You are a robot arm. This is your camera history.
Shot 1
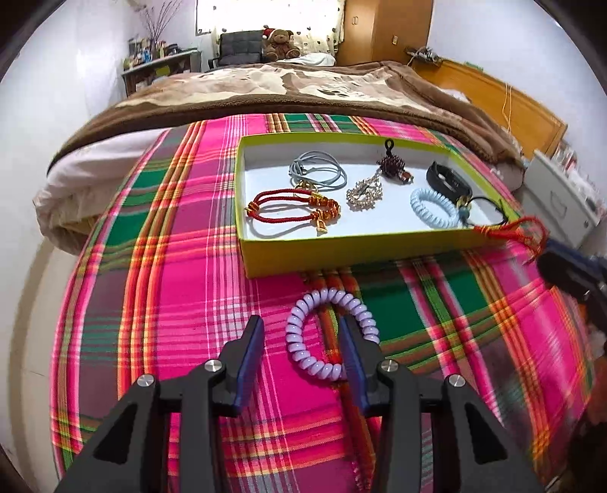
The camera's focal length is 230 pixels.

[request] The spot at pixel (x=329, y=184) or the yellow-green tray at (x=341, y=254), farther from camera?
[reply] the spot at pixel (x=329, y=184)
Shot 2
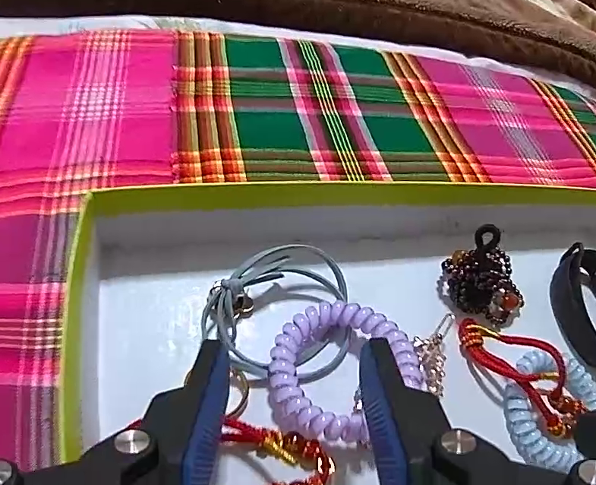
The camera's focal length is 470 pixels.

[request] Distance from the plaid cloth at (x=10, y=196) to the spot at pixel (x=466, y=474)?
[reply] 201 mm
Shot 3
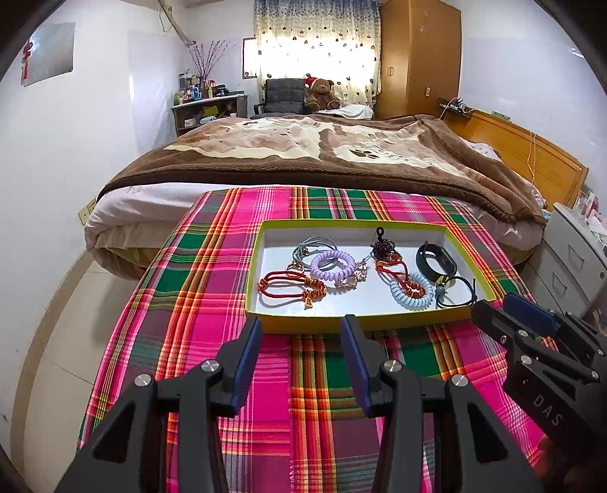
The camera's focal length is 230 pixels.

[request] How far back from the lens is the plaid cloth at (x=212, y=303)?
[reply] 233 mm
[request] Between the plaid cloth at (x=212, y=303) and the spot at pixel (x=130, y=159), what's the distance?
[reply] 1789 mm
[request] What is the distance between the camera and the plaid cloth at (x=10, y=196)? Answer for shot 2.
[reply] 179 mm
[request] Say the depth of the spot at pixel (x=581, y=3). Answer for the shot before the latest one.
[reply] 784 mm
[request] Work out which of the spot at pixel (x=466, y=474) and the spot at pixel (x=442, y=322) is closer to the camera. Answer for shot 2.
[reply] the spot at pixel (x=466, y=474)
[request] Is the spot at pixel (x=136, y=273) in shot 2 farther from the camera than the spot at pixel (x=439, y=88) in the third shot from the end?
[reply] nope
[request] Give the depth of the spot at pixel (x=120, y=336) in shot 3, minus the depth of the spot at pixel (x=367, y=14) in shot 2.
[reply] -223 mm
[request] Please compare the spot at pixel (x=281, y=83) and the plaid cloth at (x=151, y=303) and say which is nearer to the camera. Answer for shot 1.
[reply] the plaid cloth at (x=151, y=303)
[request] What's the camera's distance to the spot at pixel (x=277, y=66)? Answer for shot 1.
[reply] 1185 mm
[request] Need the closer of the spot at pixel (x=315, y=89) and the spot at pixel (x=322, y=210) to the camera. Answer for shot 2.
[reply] the spot at pixel (x=322, y=210)
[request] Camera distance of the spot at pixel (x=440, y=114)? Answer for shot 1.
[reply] 753 mm
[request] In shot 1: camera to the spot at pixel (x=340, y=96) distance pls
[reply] 717 mm
